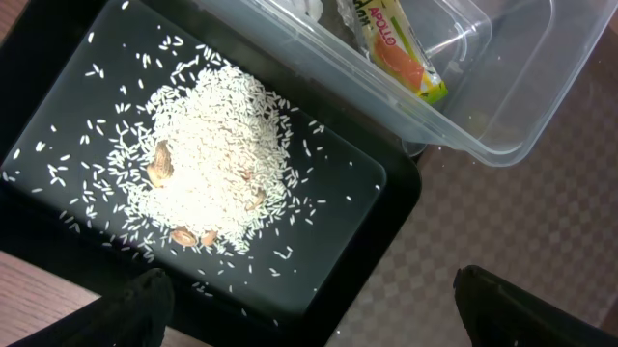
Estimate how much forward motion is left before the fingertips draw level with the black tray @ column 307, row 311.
117 millimeters
